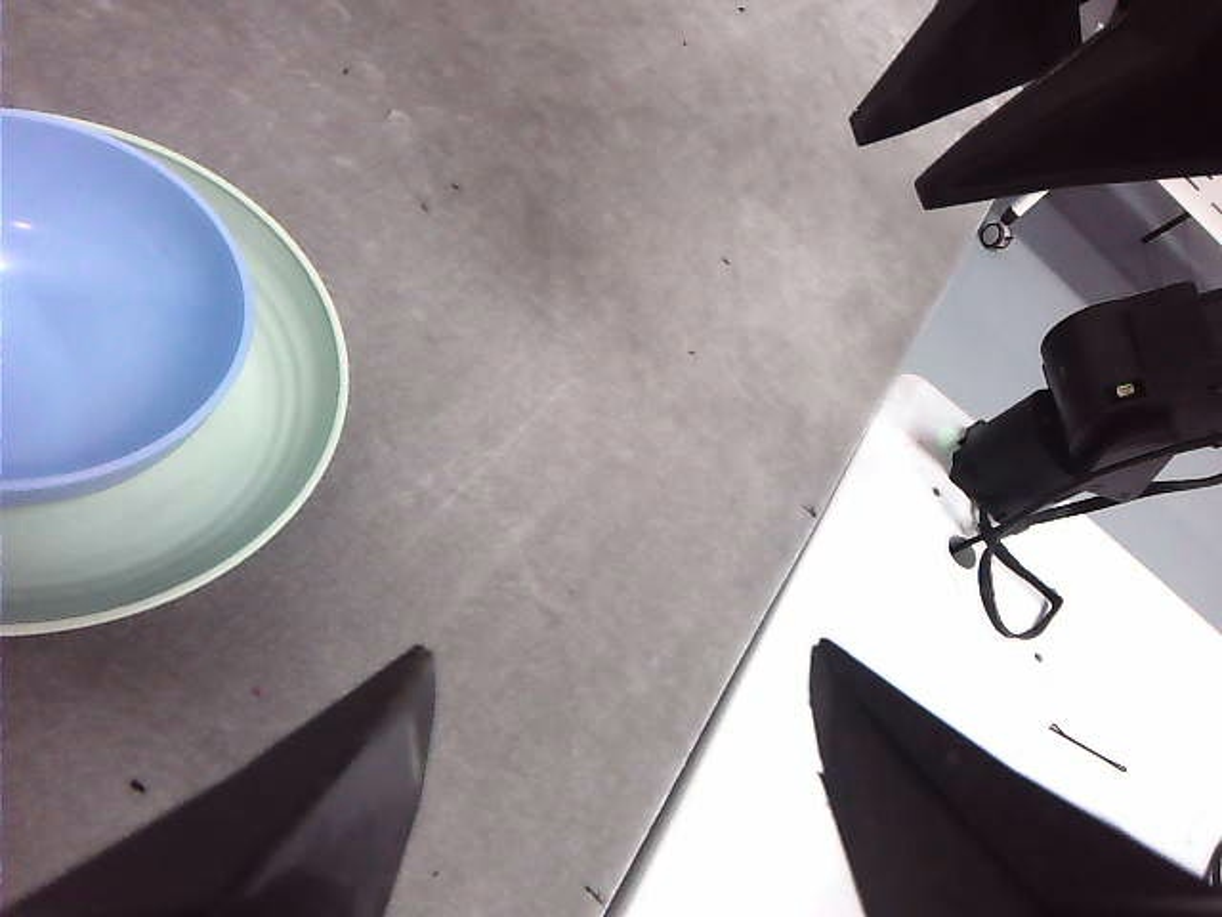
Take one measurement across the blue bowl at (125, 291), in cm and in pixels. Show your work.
Physical size ≈ 11.0 cm
Opposite edges: (126, 146), (126, 474)
Apparent size = 474 − 146 = 328 px
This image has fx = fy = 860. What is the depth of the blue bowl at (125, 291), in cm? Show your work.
Distance from the camera = focal length × physical size ÷ apparent size = 860 × 11.0 ÷ 328 = 28.8 cm
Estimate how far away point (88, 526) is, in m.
0.280
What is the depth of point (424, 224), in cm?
41.5
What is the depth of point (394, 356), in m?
0.378
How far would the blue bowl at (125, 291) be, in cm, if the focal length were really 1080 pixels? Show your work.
Distance from the camera = focal length × physical size ÷ apparent size = 1080 × 11.0 ÷ 328 = 36.2 cm
